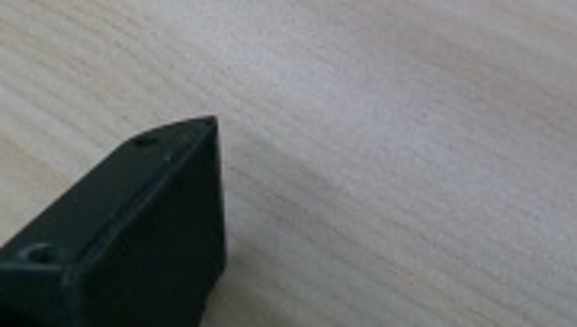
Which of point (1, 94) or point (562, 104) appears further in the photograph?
point (1, 94)

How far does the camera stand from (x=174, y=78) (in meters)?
0.126

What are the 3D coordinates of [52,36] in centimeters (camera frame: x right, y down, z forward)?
(-4.1, -2.3, 13.4)

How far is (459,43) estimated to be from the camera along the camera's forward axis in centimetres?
11.8

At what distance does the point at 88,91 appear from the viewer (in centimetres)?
12.8

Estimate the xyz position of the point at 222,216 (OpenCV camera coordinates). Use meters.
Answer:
(-0.008, 0.006, 0.091)

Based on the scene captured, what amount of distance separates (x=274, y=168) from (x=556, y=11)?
2.24 inches

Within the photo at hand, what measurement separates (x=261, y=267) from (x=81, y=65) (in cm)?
5.0

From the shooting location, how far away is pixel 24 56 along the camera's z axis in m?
0.133

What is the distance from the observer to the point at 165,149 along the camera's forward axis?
0.080m

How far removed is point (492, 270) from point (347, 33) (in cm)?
4.9

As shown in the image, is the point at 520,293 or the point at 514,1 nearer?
the point at 520,293

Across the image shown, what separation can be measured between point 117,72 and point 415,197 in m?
0.057

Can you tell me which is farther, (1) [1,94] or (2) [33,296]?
(1) [1,94]

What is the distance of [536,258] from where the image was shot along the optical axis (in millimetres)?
101

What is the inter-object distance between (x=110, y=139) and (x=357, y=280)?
0.157 feet

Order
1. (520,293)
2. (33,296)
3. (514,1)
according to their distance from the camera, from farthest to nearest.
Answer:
(514,1)
(520,293)
(33,296)

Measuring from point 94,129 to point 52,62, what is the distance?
17mm

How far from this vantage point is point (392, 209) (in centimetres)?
10.9

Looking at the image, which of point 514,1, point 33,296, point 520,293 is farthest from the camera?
point 514,1

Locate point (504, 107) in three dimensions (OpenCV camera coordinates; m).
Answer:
(0.036, -0.009, 0.112)

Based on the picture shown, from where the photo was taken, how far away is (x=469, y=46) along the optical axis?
118 mm

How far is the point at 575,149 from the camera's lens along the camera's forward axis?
107 millimetres
